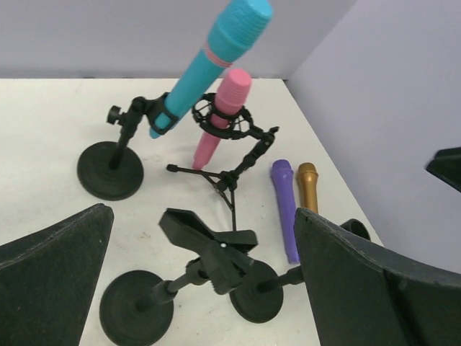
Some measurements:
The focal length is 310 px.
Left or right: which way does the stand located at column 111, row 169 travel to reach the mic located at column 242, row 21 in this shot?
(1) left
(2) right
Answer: (2)
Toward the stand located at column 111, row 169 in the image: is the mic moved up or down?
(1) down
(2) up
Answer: (1)
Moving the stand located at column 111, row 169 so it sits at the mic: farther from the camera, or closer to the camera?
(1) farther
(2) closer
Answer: (2)
